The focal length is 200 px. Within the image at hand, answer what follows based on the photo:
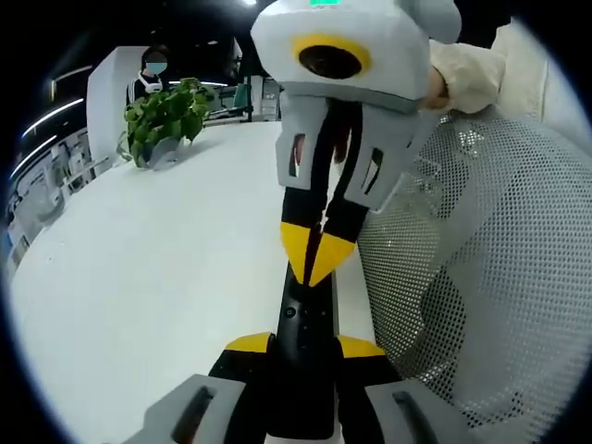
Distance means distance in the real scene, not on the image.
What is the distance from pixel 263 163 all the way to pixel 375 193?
1.220 ft

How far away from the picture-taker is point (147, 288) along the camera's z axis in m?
0.14

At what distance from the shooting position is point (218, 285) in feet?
0.51

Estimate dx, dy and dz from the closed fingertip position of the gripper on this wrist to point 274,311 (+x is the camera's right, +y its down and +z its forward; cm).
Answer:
(-2.2, 0.5, 1.7)

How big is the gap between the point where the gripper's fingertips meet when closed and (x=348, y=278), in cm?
6.1

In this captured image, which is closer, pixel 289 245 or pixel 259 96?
pixel 289 245

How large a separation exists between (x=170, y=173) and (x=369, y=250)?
478 millimetres

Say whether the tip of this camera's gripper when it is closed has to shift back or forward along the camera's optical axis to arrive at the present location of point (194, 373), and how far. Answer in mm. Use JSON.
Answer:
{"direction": "back", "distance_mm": 32}

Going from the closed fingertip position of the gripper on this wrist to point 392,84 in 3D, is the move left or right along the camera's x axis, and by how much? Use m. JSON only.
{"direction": "right", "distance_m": 0.039}

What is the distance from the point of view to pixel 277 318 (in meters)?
0.14

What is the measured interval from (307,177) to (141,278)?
0.19 m

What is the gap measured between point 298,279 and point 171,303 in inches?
4.47

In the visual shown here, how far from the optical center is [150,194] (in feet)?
0.95

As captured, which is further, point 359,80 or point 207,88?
point 207,88

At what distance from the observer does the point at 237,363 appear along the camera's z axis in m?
0.07

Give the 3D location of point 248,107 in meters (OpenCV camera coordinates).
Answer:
(-0.512, -1.159, 1.383)

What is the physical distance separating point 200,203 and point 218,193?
3.8 centimetres

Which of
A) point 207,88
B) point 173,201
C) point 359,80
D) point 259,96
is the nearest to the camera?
point 359,80

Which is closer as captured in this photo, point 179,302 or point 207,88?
point 179,302

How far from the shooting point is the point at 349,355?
80 millimetres

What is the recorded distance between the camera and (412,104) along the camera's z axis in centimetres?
6.4

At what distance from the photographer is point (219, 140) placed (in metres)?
0.68

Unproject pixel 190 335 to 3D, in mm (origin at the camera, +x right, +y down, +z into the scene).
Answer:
(-87, 72, 114)

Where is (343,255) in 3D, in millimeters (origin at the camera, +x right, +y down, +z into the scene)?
(23, 10, 117)

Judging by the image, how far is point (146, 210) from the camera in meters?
0.25

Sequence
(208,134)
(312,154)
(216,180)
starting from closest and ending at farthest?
1. (312,154)
2. (216,180)
3. (208,134)
